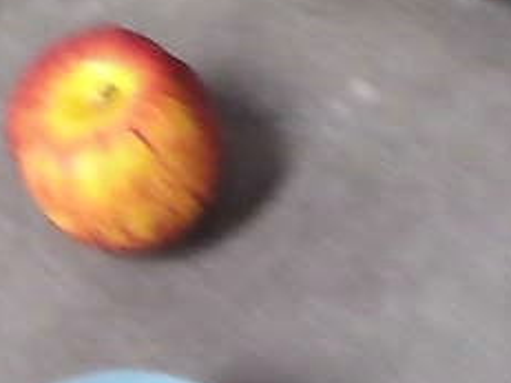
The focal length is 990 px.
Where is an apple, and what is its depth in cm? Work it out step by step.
Location: (111, 125)
Edge pixels: (65, 38), (167, 242)
Size in the image = sqrt((167 - 65)^2 + (242 - 38)^2) = 228 px
Physical size ≈ 7.8 cm
Distance from the camera = focal length * physical size / size in the image = 990 * 7.8 / 228 = 33.9 cm
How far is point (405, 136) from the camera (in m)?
0.360
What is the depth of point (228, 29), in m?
0.405
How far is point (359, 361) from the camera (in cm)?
32.8
